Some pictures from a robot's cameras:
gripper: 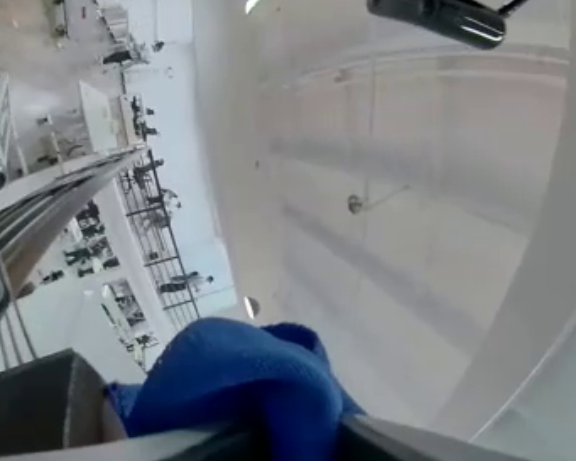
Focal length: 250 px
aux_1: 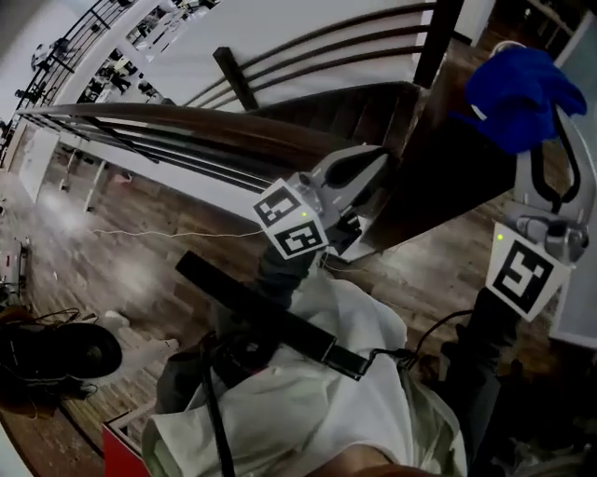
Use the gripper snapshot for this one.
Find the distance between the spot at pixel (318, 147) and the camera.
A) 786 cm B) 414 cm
B
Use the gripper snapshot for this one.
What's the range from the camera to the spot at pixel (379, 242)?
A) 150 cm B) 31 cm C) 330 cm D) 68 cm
C
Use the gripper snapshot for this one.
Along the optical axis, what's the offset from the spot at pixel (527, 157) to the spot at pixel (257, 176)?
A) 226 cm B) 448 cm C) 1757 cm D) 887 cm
B
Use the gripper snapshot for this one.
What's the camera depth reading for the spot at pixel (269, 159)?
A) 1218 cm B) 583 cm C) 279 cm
B
